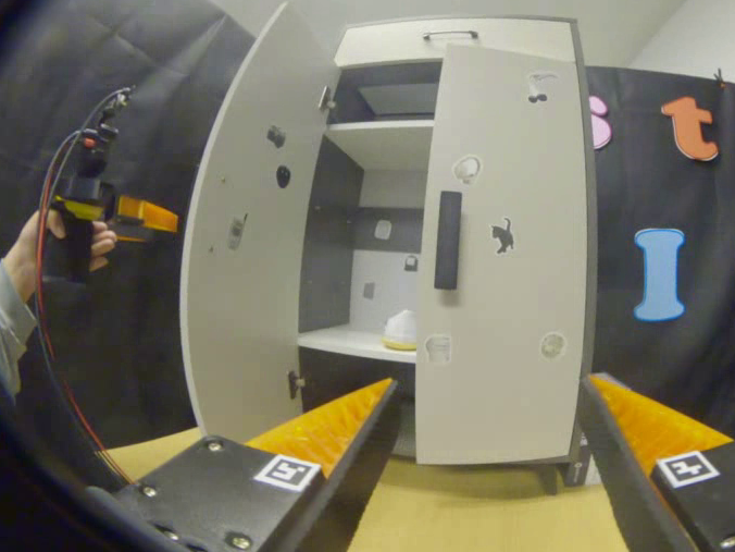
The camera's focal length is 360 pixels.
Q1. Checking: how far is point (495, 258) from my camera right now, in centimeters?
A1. around 48.9 centimeters

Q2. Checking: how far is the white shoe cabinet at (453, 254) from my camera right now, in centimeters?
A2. around 49.3 centimeters

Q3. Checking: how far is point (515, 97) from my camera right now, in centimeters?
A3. around 47.9 centimeters

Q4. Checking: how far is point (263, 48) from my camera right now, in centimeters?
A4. around 49.5 centimeters

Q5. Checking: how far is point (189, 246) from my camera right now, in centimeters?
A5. around 46.7 centimeters

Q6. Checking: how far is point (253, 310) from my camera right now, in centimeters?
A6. around 60.6 centimeters

